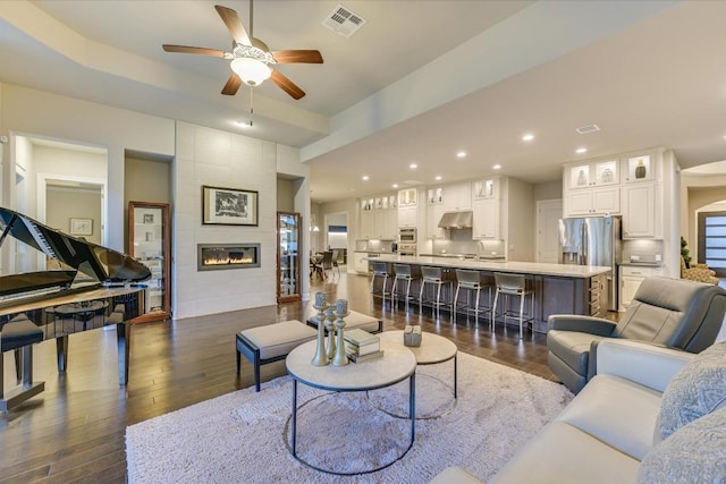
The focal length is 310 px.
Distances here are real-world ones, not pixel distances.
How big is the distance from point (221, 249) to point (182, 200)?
39.9 inches

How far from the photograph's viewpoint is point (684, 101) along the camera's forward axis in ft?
11.3

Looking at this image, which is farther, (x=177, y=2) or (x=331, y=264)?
(x=331, y=264)

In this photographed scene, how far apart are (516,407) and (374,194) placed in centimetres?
907

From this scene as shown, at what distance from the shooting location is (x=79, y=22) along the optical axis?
3.03 m

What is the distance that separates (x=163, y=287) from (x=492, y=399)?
492 centimetres

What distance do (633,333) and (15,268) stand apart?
704 centimetres

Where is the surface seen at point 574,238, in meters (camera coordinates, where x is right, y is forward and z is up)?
(4.13, 6.02, 0.07)

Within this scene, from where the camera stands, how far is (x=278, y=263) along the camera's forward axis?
20.2 feet

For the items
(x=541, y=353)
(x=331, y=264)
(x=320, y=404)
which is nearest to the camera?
(x=320, y=404)

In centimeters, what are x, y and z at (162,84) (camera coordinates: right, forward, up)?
(-243, 375, 191)

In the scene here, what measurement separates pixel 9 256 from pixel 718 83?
8094 millimetres

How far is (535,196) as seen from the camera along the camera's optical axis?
27.3 ft

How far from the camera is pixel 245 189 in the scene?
18.2ft

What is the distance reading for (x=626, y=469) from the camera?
1095 millimetres

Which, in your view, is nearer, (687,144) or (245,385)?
(245,385)

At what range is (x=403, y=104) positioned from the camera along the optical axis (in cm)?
398

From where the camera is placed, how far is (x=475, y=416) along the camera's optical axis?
2.15 metres

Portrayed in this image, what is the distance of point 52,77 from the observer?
3.50m

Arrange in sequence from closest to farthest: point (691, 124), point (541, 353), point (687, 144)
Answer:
point (541, 353)
point (691, 124)
point (687, 144)

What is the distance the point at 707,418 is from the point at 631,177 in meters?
6.47

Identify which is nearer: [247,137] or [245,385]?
[245,385]

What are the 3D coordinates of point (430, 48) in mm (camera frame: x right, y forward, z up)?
(727, 3326, 2090)
